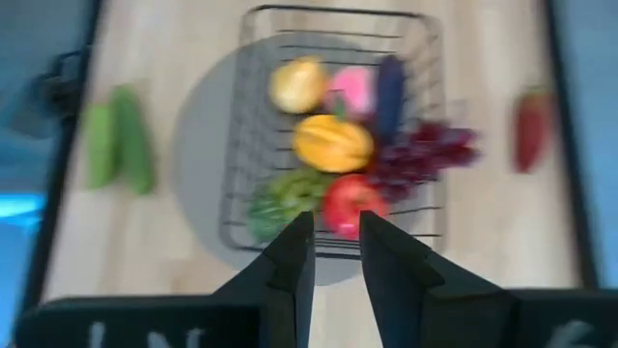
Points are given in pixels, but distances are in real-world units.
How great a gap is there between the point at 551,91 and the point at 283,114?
416mm

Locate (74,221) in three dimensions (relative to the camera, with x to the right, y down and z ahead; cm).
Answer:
(-31.9, 6.5, 42.6)

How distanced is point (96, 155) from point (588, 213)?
26.69 inches

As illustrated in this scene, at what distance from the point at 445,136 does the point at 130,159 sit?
37.9cm

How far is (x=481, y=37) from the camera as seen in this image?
500mm

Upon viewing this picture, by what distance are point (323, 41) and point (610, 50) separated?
460 mm

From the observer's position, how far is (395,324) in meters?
0.077

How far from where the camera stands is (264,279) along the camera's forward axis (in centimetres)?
6.1

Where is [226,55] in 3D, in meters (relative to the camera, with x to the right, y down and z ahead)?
(-0.124, -0.184, 0.483)

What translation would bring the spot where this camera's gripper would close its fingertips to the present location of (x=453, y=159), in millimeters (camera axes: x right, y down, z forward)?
(128, -33, 185)

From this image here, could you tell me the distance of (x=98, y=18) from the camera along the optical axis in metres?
0.499

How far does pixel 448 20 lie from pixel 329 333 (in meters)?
0.508

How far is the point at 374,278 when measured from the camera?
0.093 m

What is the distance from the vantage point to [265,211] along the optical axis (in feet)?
1.105

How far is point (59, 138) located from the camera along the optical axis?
17.61 inches

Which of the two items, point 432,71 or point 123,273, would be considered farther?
point 432,71

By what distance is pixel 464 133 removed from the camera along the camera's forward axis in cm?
29.2

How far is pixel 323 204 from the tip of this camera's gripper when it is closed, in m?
0.293

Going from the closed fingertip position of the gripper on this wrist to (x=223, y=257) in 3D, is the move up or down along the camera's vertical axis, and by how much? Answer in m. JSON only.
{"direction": "down", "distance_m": 0.093}

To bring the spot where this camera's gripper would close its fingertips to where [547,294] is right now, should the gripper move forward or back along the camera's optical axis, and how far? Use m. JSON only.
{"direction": "back", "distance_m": 0.073}

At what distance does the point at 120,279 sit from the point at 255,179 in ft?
0.727

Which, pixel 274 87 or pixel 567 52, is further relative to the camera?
pixel 567 52

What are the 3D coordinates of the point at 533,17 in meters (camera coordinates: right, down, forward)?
(0.373, -0.256, 0.507)

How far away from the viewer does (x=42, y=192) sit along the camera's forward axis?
43.0cm
